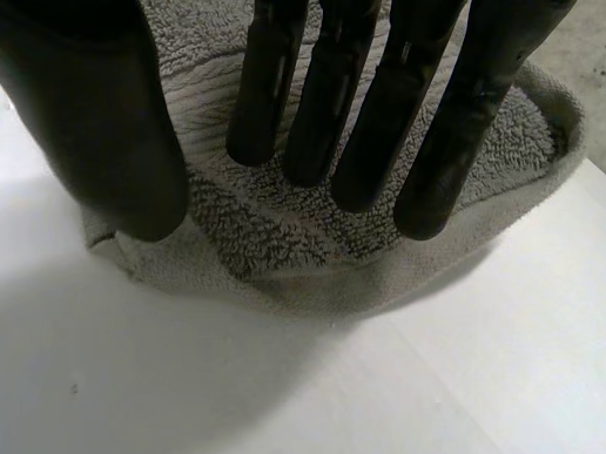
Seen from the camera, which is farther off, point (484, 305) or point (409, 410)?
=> point (484, 305)
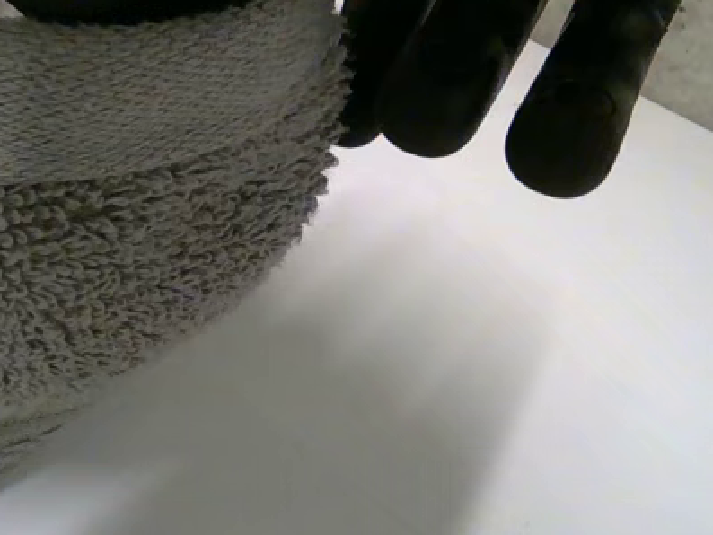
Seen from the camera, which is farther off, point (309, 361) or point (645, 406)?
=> point (645, 406)
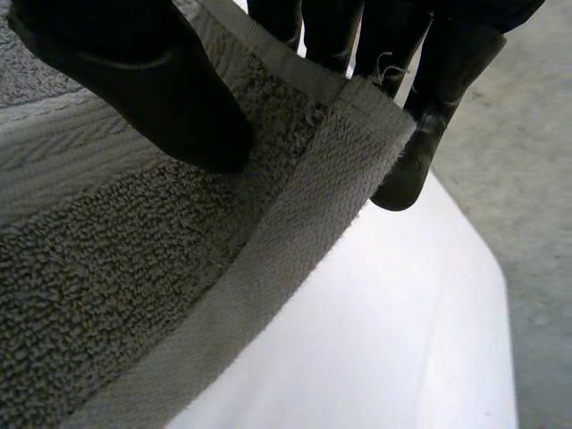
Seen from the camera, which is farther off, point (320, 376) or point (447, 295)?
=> point (447, 295)
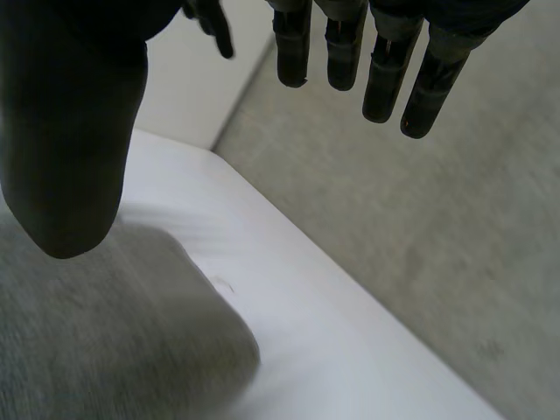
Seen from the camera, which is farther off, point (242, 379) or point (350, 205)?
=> point (350, 205)
